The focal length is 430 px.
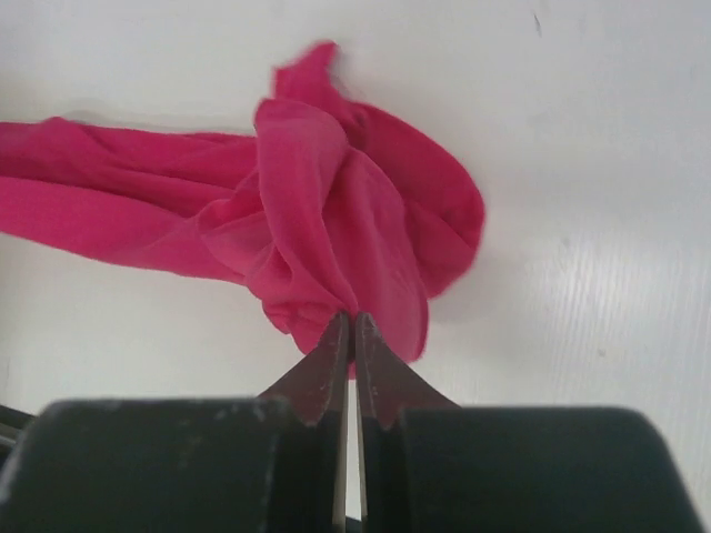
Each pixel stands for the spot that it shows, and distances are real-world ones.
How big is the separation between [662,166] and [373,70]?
0.686ft

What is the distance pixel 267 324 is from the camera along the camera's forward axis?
1.250 ft

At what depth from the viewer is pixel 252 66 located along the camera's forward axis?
0.36 meters

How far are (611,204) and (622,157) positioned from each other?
31mm

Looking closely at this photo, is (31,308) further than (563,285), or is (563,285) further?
(31,308)

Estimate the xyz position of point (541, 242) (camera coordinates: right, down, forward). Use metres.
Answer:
(0.129, -0.021, 0.301)

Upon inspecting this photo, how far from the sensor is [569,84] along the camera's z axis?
28.6cm

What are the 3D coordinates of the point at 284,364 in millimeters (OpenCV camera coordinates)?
(-63, 81, 378)

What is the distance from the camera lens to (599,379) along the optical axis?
0.973 feet

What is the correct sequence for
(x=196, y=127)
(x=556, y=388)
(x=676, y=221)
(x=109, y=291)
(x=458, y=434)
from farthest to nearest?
(x=109, y=291) > (x=196, y=127) > (x=556, y=388) > (x=676, y=221) > (x=458, y=434)

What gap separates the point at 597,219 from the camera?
0.945 ft

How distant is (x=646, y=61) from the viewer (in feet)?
0.89

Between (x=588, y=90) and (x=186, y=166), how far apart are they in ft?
1.04

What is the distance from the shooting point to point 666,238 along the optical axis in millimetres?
276

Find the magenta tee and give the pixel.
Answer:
(333,222)

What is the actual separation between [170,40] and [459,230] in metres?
0.31

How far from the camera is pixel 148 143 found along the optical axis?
390 millimetres

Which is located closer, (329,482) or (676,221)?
(329,482)
